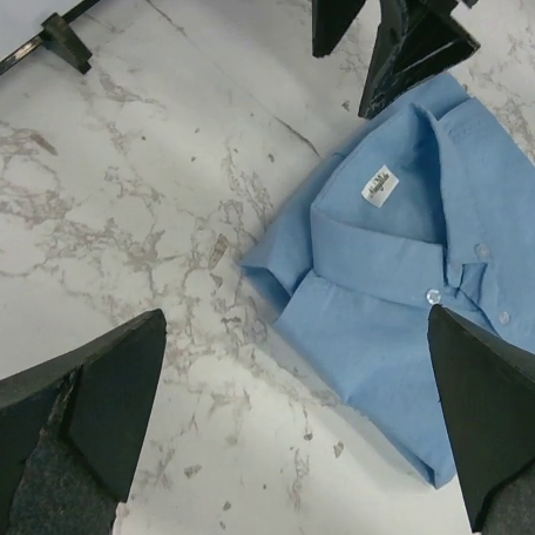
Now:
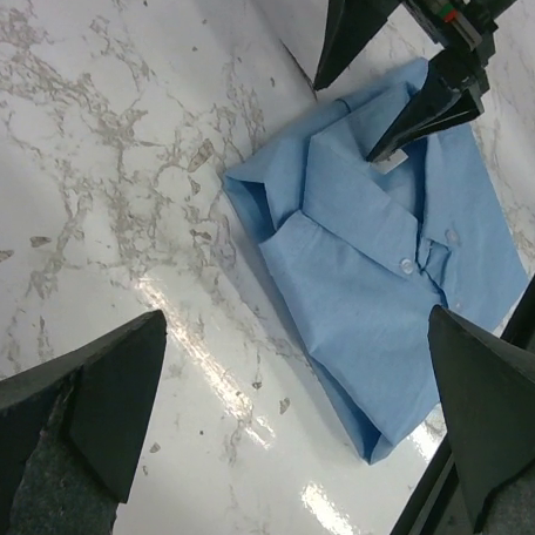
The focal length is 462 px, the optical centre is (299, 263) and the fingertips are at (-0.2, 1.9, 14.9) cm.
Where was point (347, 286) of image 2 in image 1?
[369, 333]
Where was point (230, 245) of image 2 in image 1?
[259, 322]
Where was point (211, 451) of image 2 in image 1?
[276, 500]
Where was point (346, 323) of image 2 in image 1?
[374, 367]
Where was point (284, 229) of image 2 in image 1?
[294, 299]
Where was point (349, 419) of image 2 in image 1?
[403, 451]
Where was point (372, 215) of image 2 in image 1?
[385, 261]
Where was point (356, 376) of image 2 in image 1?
[391, 415]
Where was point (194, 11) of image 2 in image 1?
[185, 125]
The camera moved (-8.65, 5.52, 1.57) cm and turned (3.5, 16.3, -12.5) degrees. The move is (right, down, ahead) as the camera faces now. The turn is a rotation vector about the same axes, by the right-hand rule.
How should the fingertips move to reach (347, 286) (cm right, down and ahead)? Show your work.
In image 1: (369, 333)
Lens distortion: small
With the camera's turn undone = (369, 333) rotated by (-3.5, -16.3, 12.5) degrees = (217, 362)
Shift in x = 217 - 347 = -130 px
Pixels from centre = 217 - 299 = -82 px
Depth = (focal length * move right - pixels from centre * move ahead) / shift = (462 * (-8.65) - (-82) * 1.57) / (-130) = (-3996.3 - (-128.74)) / (-130) = -3867.56 / (-130) = 29.8 cm
Right of the camera = (x - centre x) * depth / focal length = (347 - 299) * 29.8 / 462 = 3.1 cm
Down from the camera = (y - centre y) * depth / focal length = (286 - 263) * 29.8 / 462 = 1.5 cm
Offset = (right, down, depth) - fingertips = (3.1, 1.5, 29.8) - (-0.2, 1.9, 14.9) = (3.3, -0.4, 14.9) cm
Between the fingers? no
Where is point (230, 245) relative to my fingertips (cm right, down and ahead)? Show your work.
In image 1: (259, 322)
Lens distortion: small
With the camera's turn undone = (259, 322) rotated by (-3.5, -16.3, 12.5) degrees = (103, 330)
Shift in x = 103 - 230 = -127 px
Pixels from centre = 103 - 299 = -196 px
Depth = (focal length * move right - pixels from centre * move ahead) / shift = (462 * (-8.65) - (-196) * 1.57) / (-127) = (-3996.3 - (-307.72)) / (-127) = -3688.58 / (-127) = 29.0 cm
Right of the camera = (x - centre x) * depth / focal length = (230 - 299) * 29.0 / 462 = -4.3 cm
Down from the camera = (y - centre y) * depth / focal length = (245 - 263) * 29.0 / 462 = -1.1 cm
Offset = (right, down, depth) - fingertips = (-4.3, -1.1, 29.0) - (-0.2, 1.9, 14.9) = (-4.1, -3.0, 14.1) cm
Between the fingers? no
